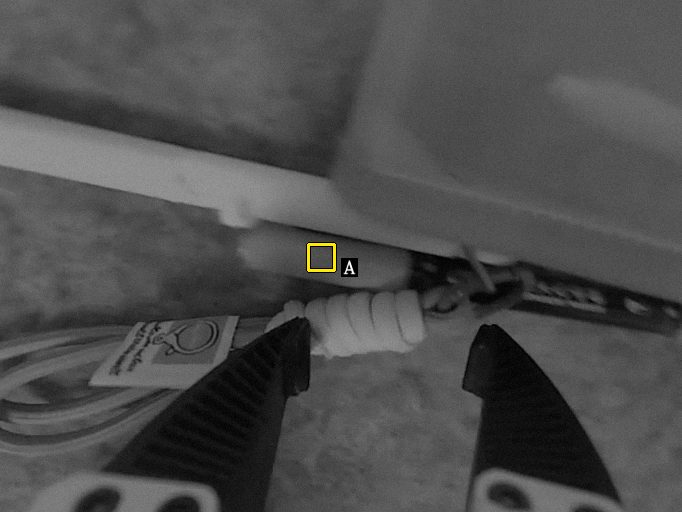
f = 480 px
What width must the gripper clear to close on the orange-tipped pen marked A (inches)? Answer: 0.5 in
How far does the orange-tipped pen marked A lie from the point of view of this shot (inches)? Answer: 4.8 in
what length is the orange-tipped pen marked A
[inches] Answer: 1.8 in
